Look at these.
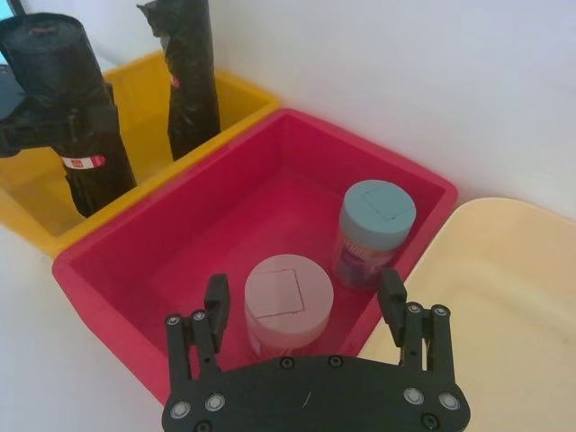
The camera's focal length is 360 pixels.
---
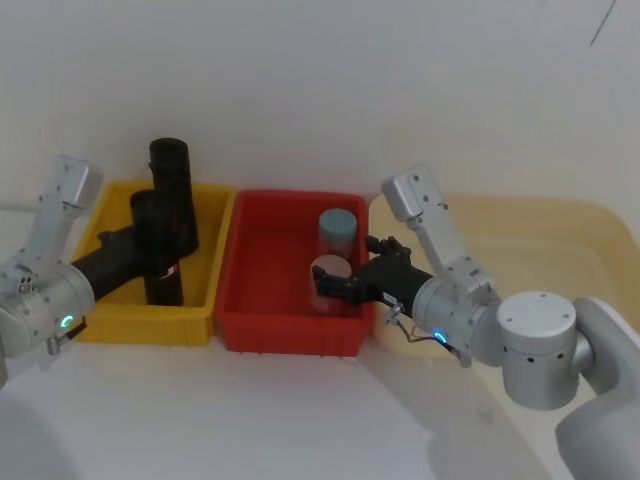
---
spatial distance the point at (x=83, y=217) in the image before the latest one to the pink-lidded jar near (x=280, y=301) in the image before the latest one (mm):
228
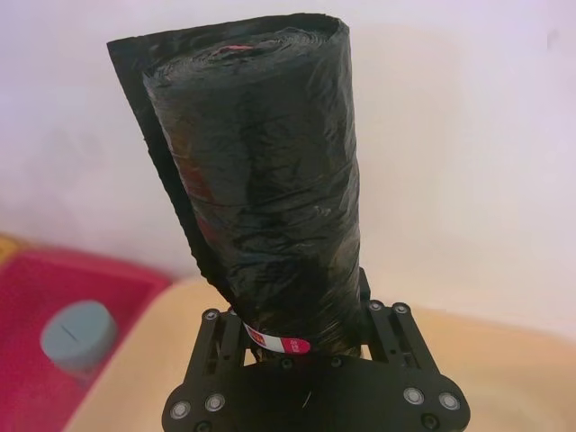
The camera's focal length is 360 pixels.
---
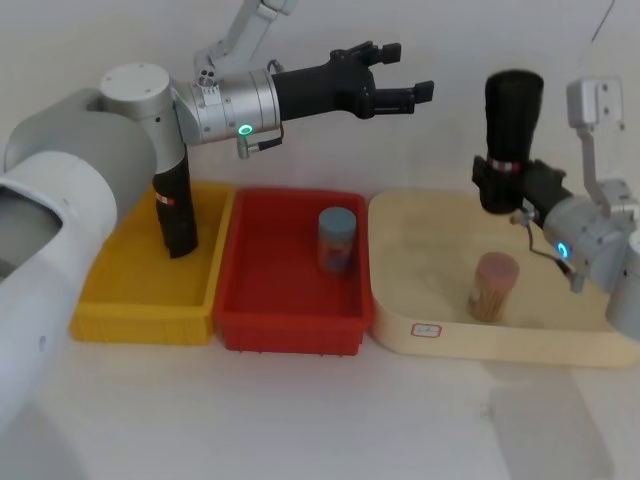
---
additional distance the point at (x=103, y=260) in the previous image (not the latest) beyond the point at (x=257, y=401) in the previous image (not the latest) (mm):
242
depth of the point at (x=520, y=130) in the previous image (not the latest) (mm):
172
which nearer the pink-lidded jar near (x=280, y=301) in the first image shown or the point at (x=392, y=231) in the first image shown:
pink-lidded jar near (x=280, y=301) in the first image shown
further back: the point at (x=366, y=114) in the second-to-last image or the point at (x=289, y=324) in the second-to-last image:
point at (x=366, y=114) in the second-to-last image
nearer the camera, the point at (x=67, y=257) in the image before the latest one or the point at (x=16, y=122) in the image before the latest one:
point at (x=16, y=122) in the image before the latest one
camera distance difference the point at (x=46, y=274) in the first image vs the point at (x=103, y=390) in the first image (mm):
46
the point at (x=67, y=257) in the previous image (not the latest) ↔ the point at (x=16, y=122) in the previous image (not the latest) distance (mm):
136
